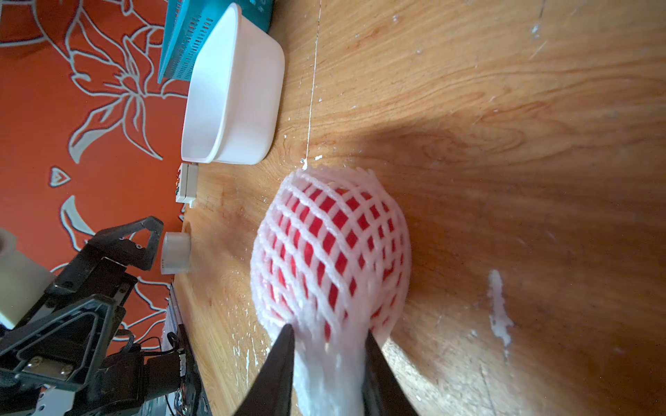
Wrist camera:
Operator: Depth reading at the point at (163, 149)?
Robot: About 655 mm.
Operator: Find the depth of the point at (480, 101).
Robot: About 117 mm.
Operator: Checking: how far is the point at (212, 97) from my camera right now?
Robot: About 426 mm.
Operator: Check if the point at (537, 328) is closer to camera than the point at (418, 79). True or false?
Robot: True.
